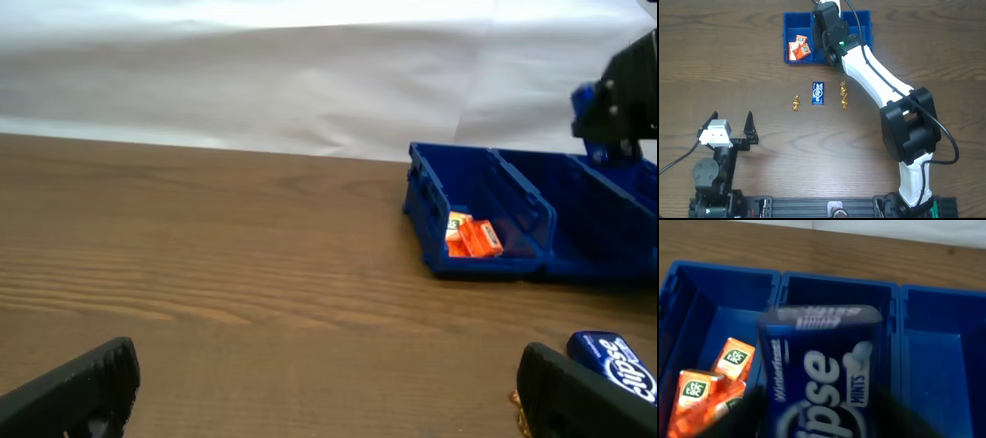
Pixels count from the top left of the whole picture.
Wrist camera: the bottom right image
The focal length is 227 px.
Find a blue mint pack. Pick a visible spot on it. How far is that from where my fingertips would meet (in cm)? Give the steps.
Where the fingertips would meet: pixel (822, 385), depth ≈ 9.9 cm
Blue mint pack: pixel (820, 376), depth ≈ 7.8 cm
Forward = object depth - fingertip depth = 7.8 - 9.9 = -2.1 cm
Right of the fingertips ≈ -0.1 cm
Down from the fingertips ≈ -1.0 cm
Total distance = sqrt(forward^2 + right^2 + down^2) = sqrt((-2.1)^2 + (-0.1)^2 + (-1.0)^2) = 2.3 cm
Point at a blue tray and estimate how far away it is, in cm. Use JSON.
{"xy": [727, 270], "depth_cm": 20.0}
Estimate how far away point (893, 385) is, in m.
0.156
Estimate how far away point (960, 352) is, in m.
0.245
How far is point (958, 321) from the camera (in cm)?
22.5
